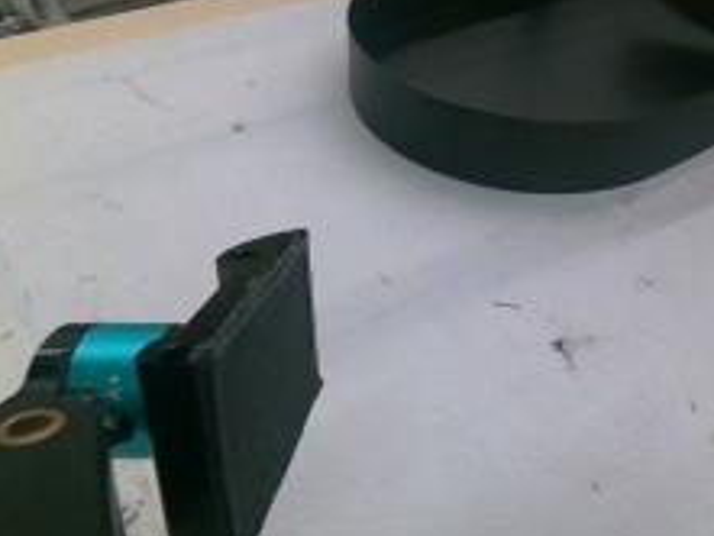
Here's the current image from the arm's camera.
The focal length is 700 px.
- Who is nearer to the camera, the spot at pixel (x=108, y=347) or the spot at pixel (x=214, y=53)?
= spot at pixel (x=108, y=347)
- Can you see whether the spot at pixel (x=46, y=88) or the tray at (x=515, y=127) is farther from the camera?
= spot at pixel (x=46, y=88)
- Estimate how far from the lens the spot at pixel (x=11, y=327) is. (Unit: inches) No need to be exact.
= 8
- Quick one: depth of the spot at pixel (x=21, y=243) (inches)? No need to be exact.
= 9
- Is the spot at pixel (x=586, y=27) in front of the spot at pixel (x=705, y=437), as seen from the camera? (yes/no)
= No.
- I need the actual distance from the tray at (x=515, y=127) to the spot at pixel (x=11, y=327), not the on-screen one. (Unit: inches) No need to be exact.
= 6
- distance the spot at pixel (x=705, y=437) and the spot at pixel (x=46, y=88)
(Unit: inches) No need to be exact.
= 11
